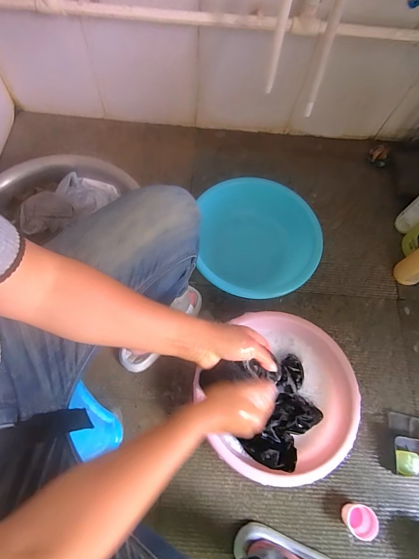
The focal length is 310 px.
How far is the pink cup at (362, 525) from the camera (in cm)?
66.6
